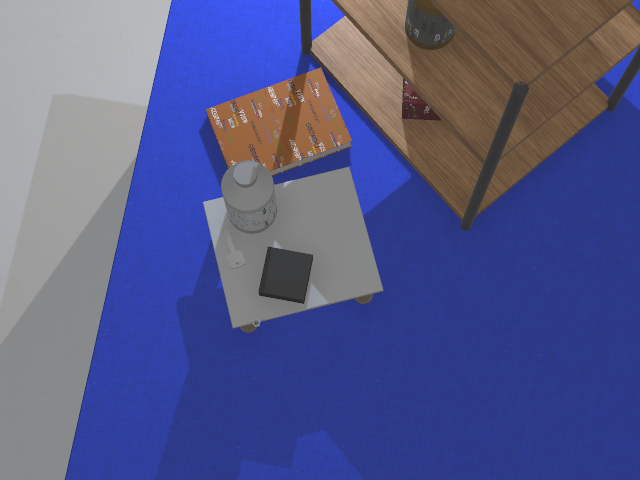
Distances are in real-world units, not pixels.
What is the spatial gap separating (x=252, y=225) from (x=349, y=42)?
1.201 ft

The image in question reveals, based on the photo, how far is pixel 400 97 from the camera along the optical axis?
5.864ft

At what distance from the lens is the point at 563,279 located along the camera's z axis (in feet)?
5.664

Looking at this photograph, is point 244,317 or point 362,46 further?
point 362,46

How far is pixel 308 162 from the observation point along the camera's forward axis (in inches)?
69.91

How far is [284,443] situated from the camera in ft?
5.460

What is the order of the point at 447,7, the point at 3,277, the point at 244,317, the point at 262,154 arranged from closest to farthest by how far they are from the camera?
the point at 447,7
the point at 244,317
the point at 262,154
the point at 3,277

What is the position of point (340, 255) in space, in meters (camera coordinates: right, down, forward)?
(0.028, 0.022, 1.652)

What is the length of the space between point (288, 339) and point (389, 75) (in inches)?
16.88

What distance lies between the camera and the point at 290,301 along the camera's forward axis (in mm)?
1635

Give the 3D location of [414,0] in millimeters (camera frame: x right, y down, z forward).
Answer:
(114, -290, 1441)

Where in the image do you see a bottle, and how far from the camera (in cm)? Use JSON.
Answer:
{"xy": [249, 196], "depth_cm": 154.1}

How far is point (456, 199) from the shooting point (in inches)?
68.63

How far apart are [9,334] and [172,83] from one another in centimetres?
106.6

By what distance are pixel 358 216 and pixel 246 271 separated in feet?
0.573

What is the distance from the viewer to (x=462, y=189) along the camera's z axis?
1.747 metres

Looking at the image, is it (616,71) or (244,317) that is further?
(616,71)

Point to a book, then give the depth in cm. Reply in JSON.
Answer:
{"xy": [281, 124], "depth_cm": 176.6}

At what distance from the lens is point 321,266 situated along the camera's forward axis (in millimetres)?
1648
